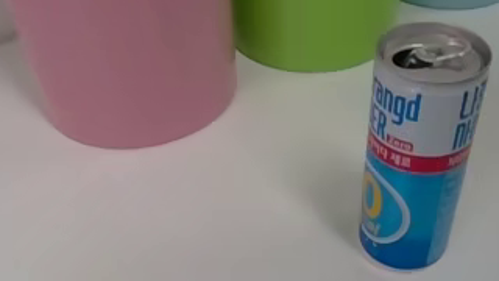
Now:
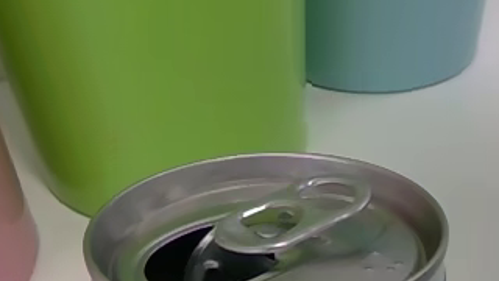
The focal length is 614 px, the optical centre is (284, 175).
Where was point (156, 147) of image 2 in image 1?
[319, 22]
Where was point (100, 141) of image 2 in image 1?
[287, 17]
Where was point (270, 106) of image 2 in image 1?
[384, 5]
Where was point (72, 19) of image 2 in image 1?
out of view
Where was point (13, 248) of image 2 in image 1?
[237, 72]
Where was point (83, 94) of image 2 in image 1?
out of view
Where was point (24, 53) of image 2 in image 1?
out of view
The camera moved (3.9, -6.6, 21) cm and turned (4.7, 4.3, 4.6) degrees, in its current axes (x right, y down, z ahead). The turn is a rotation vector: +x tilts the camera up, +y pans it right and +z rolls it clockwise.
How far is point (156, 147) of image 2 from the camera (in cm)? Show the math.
Match in image 1: (319, 22)
Lens distortion: small
Corrected for the turn = (319, 22) rotated by (-4.7, -4.3, -4.6) degrees = (263, 74)
Parallax in x = 263 - 156 = 107 px
Pixels from centre = 263 - 284 = -21 px
Depth = (focal length × move right - pixels from centre × move ahead) / parallax = (614 × 3.9 - (-21) × 21) / 107 = (2394.6 - (-441)) / 107 = 2835.6 / 107 = 26.5 cm
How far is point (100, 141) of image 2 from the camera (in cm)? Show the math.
Match in image 1: (287, 17)
Lens distortion: small
Corrected for the turn = (287, 17) rotated by (-4.7, -4.3, -4.6) degrees = (231, 71)
Parallax in x = 231 - 100 = 131 px
Pixels from centre = 231 - 284 = -53 px
Depth = (focal length × move right - pixels from centre × move ahead) / parallax = (614 × 3.9 - (-53) × 21) / 131 = (2394.6 - (-1113)) / 131 = 3507.6 / 131 = 26.8 cm
